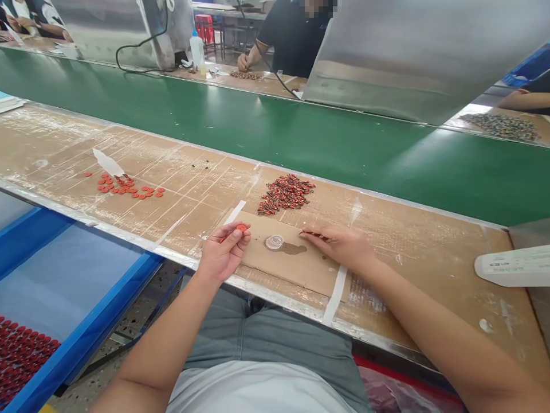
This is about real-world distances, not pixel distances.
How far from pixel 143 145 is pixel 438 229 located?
0.887 metres

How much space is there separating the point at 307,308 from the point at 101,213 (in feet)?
1.707

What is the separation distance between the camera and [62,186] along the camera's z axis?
386mm

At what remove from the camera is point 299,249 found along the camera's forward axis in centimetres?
39.4

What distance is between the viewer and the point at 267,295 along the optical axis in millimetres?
329

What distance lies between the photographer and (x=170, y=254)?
33.2 centimetres

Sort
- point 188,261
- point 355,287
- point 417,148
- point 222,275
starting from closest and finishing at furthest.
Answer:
point 222,275, point 188,261, point 355,287, point 417,148

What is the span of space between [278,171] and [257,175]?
0.064 metres

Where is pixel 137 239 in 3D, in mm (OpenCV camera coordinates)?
(-302, 97, 342)

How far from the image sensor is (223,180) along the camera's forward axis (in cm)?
48.7

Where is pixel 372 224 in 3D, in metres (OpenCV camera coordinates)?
(0.230, 0.060, 0.489)

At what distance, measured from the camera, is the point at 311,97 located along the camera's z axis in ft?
2.860

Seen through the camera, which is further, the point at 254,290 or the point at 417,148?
the point at 417,148

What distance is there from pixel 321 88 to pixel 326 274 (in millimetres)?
961

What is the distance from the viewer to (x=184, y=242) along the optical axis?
35.9 cm

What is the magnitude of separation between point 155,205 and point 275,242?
1.035 feet

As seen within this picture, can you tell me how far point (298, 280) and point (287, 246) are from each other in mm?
87

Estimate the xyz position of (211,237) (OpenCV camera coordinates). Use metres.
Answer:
(-0.121, 0.078, 0.324)

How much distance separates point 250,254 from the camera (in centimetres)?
36.5

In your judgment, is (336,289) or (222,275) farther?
(336,289)

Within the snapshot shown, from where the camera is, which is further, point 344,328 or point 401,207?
point 401,207

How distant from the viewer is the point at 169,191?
0.431 metres

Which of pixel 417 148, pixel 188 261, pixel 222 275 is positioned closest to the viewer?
pixel 222 275
